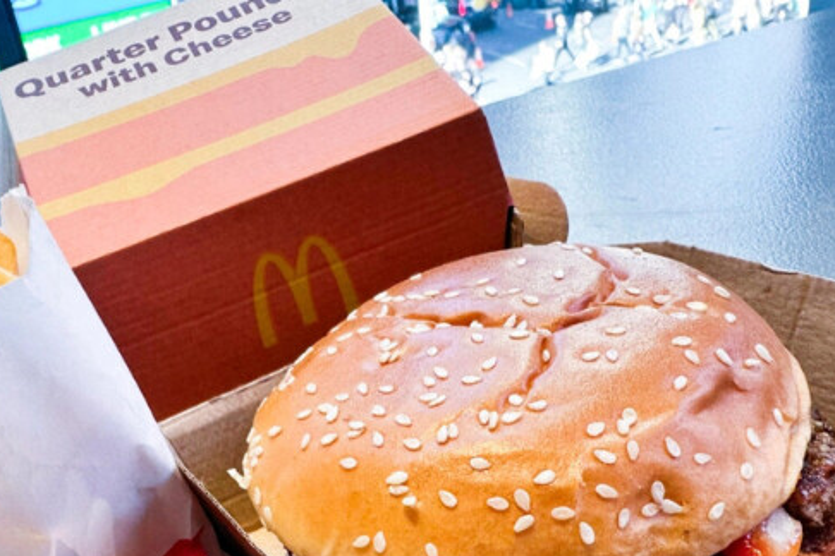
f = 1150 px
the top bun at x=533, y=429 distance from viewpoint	8.2 inches
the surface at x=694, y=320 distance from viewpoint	8.9 inches
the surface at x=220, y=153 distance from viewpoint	11.2 inches
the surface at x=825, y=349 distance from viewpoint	10.0 inches
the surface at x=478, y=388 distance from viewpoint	8.7 inches
